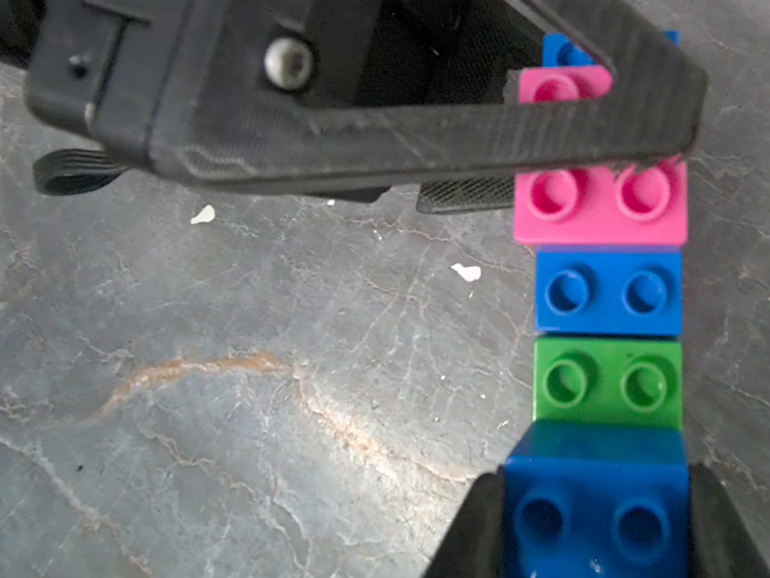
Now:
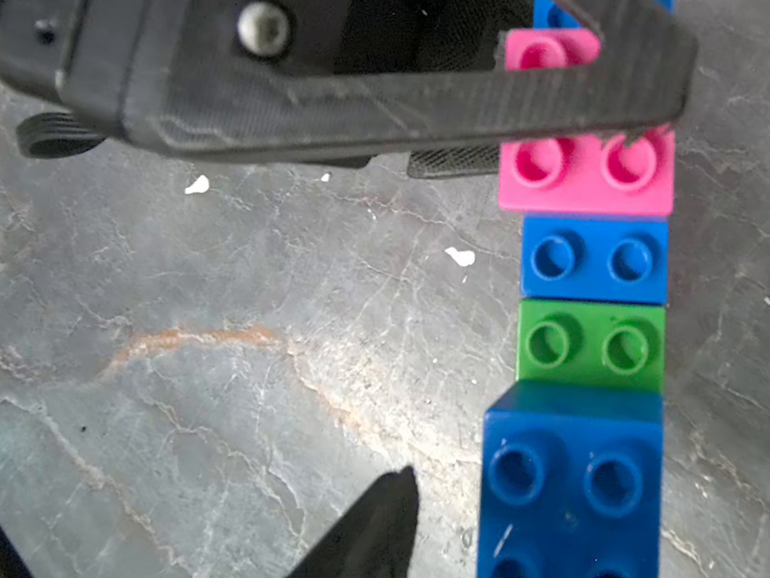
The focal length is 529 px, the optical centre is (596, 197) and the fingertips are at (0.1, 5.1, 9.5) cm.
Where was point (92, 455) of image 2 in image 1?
[88, 495]
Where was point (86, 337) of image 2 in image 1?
[86, 372]
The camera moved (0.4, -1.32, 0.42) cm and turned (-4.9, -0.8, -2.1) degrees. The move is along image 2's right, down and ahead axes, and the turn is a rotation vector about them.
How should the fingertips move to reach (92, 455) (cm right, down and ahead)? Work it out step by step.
In image 1: (88, 495)
Lens distortion: small
Without the rotation = (88, 495) rotated by (4.9, 0.8, 2.1) degrees = (113, 417)
Disparity in y = 417 - 455 = -38 px
Pixels from centre = 417 - 197 = 220 px
Depth = (focal length * move down - pixels from centre * move ahead) / disparity = (529 * (-1.32) - 220 * 0.42) / (-38) = (-698.28 - 92.4) / (-38) = -790.68 / (-38) = 20.8 cm
Right of the camera ~ -19.9 cm
Down from the camera ~ 9.5 cm
Offset = (right, down, depth) - fingertips = (-19.9, 9.5, 20.8) - (0.1, 5.1, 9.5) = (-20.0, 4.4, 11.3) cm
Between the fingers? no
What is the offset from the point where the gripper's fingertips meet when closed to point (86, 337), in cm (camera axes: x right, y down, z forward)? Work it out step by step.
In image 1: (86, 372)
Lens distortion: small
Without the rotation = (86, 372) rotated by (4.9, 0.8, 2.1) degrees = (106, 303)
Disparity in y = 303 - 337 = -34 px
Pixels from centre = 303 - 197 = 106 px
Depth = (focal length * move down - pixels from centre * move ahead) / disparity = (529 * (-1.32) - 106 * 0.42) / (-34) = (-698.28 - 44.52) / (-34) = -742.8 / (-34) = 21.8 cm
Right of the camera ~ -21.1 cm
Down from the camera ~ 5.4 cm
Offset = (right, down, depth) - fingertips = (-21.1, 5.4, 21.8) - (0.1, 5.1, 9.5) = (-21.2, 0.3, 12.3) cm
Between the fingers? no
